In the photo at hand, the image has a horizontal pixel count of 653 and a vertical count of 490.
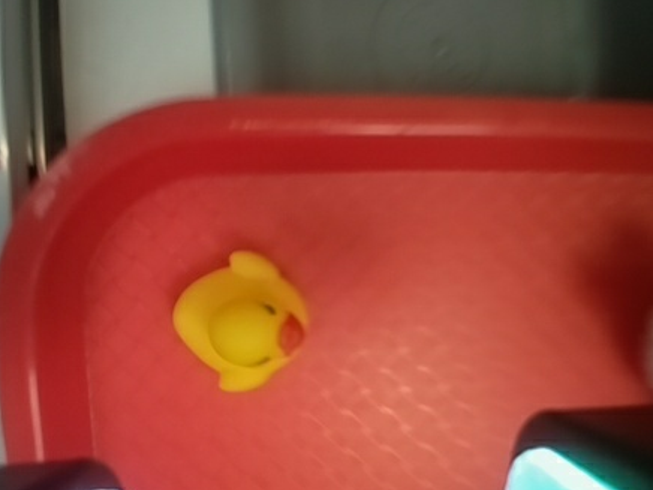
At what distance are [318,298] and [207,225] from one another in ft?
0.117

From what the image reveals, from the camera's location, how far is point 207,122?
119 mm

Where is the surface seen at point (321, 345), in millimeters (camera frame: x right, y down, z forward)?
(-1, 28, 135)

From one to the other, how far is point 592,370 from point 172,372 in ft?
0.401

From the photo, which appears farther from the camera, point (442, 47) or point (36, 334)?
point (442, 47)

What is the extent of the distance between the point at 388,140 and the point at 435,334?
55mm

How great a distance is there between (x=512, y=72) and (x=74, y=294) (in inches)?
5.53

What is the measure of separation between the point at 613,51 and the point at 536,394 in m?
0.110

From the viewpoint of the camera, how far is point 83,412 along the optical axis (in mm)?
127

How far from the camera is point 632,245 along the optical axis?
14.5 centimetres

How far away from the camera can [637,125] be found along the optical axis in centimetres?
13.2

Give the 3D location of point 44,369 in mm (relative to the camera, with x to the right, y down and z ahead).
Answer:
(-70, 31, 119)

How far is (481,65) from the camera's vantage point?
0.151 meters

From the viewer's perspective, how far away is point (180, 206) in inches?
5.19

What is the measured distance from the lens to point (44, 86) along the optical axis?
0.435 feet

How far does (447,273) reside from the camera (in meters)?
0.139

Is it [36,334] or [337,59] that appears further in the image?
[337,59]

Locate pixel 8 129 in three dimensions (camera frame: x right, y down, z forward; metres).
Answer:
(-0.081, -0.030, 0.124)

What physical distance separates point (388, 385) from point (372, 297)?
0.084 ft

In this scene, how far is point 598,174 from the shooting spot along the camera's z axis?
144mm
